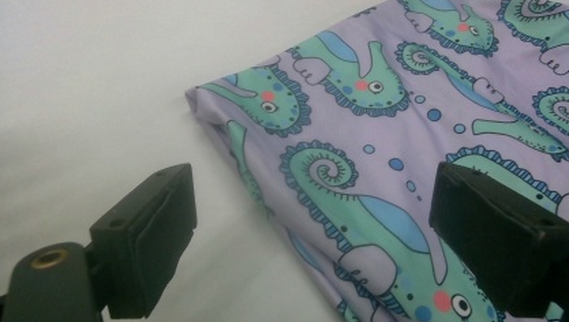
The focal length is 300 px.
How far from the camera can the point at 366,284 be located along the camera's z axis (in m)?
0.123

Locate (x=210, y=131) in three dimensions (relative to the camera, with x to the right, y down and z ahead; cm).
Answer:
(-4.0, -1.6, 15.9)

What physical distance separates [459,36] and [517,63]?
0.162 feet

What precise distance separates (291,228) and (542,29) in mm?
256

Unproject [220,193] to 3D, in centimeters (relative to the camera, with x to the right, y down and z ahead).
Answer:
(-3.3, 1.6, 15.1)

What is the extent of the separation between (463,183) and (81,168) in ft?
0.532

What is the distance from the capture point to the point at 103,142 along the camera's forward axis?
15.3 centimetres

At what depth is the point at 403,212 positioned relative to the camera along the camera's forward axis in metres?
0.144

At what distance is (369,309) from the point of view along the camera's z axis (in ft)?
0.407

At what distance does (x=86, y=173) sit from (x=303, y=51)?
0.145 metres

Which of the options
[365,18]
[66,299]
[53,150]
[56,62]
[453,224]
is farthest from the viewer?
[365,18]

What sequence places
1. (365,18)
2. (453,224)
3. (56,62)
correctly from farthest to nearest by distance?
(365,18)
(56,62)
(453,224)

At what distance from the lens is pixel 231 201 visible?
5.88 inches

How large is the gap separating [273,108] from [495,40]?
0.642 ft

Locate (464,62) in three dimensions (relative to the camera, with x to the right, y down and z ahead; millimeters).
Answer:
(130, -72, 213)

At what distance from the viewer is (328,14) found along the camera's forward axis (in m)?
0.235

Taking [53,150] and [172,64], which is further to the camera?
[172,64]

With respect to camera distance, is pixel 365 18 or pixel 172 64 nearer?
pixel 172 64

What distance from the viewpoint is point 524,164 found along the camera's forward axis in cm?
16.6

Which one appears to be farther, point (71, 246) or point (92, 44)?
point (92, 44)

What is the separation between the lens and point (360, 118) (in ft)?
0.572

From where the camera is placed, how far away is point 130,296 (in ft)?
0.214

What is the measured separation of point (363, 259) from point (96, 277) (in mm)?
97
